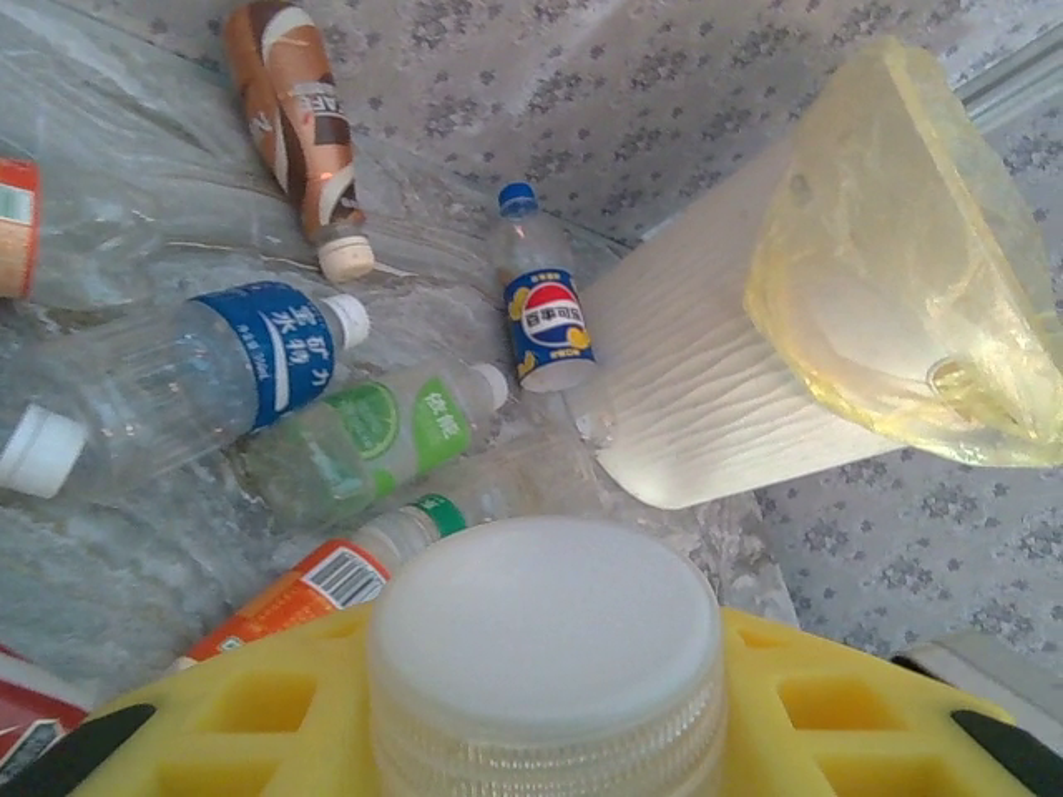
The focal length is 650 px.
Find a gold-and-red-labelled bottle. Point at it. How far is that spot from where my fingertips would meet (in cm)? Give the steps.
Where the fingertips would meet: at (548, 644), depth ≈ 9.3 cm
Gold-and-red-labelled bottle: at (283, 73), depth ≈ 37.8 cm
Ahead = object depth - fingertip depth = 37.8 - 9.3 = 28.5 cm
Right of the fingertips ≈ -15.1 cm
Down from the fingertips ≈ -22.6 cm
Total distance = √(ahead² + right² + down²) = √(28.5² + (-15.1)² + (-22.6)²) = 39.4 cm
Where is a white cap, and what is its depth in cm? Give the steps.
Pixel: (45, 444)
Opposite edges: (20, 490), (61, 416)
Size in pixels = √((61 - 20)² + (490 - 416)²) = 85 px
True size ≈ 3.0 cm
Depth = focal length · true size / size in pixels = 650 · 3.0 / 85 = 22.9 cm
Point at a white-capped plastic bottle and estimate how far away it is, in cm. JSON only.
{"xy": [120, 402], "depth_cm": 23.9}
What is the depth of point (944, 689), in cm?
6.7
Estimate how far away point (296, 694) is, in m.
0.07
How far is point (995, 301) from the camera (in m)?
0.33
